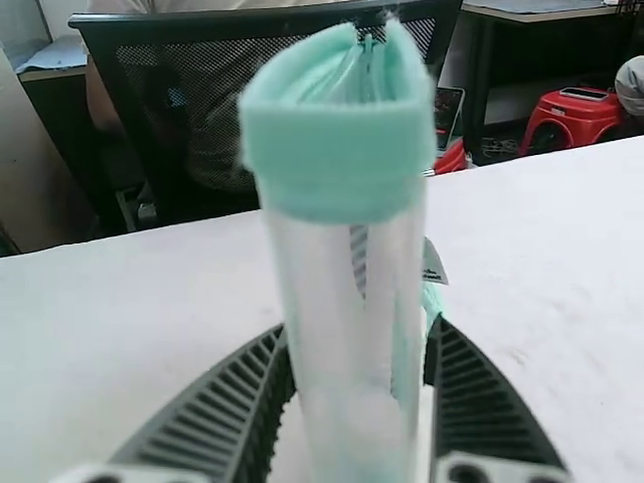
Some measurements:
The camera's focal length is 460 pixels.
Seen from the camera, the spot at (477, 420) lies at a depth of 9 centimeters.
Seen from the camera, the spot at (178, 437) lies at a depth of 9 centimeters.
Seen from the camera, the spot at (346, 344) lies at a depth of 11 centimeters.
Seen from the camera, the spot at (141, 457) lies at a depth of 8 centimeters.
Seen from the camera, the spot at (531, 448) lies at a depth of 8 centimeters.
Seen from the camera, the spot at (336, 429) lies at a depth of 13 centimeters.
